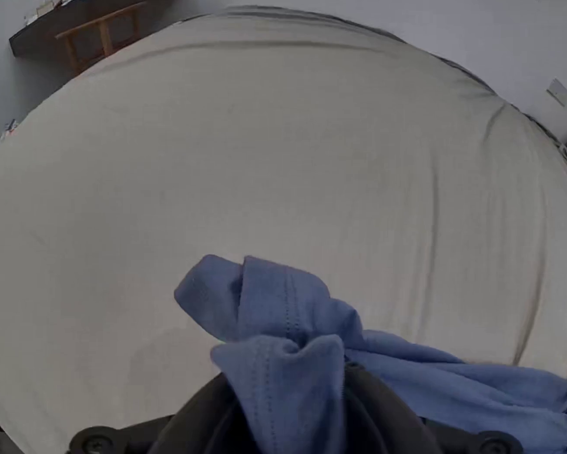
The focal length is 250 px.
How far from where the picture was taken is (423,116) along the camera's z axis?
39.7 centimetres

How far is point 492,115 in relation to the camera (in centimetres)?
53.9

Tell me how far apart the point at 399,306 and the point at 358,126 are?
0.257 metres

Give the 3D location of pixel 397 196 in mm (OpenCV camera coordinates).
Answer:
(131, -36, 264)

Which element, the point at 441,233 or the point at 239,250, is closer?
the point at 239,250

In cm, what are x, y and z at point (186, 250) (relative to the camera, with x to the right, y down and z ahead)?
(-8.4, 1.9, 20.4)

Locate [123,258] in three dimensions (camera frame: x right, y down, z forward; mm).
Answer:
(-145, 25, 193)

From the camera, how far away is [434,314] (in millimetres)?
191

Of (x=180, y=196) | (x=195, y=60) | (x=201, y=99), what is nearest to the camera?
(x=180, y=196)

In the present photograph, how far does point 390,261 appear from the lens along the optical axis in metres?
0.217

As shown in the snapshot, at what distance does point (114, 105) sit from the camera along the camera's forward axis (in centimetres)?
32.6

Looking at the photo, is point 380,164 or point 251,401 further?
point 380,164

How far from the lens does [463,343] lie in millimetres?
176

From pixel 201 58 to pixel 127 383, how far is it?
1.822 feet

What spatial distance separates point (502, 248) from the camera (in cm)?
24.5

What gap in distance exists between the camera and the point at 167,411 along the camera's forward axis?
13.2cm

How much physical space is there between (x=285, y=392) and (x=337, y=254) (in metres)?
0.154

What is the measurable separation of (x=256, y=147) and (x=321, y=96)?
0.174 metres

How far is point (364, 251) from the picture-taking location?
0.221 meters

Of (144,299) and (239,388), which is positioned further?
(144,299)

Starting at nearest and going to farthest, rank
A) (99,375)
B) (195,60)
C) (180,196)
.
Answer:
1. (99,375)
2. (180,196)
3. (195,60)

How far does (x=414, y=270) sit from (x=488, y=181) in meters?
0.275

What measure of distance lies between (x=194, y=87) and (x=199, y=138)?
0.149m
